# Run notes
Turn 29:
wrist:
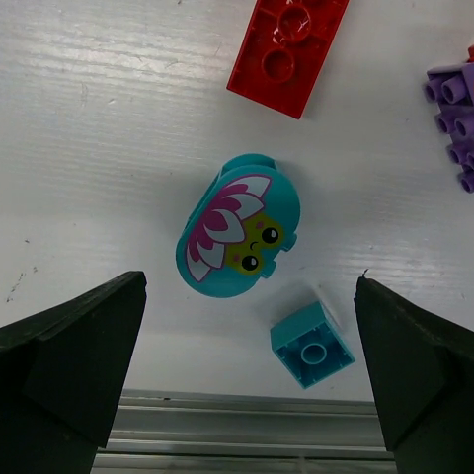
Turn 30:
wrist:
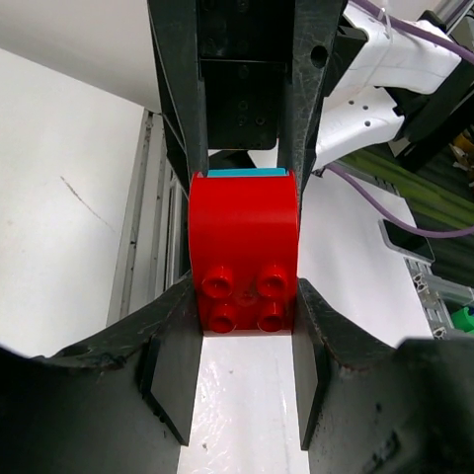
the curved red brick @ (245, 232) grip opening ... 3 cm
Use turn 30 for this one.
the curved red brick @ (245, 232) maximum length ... 5 cm
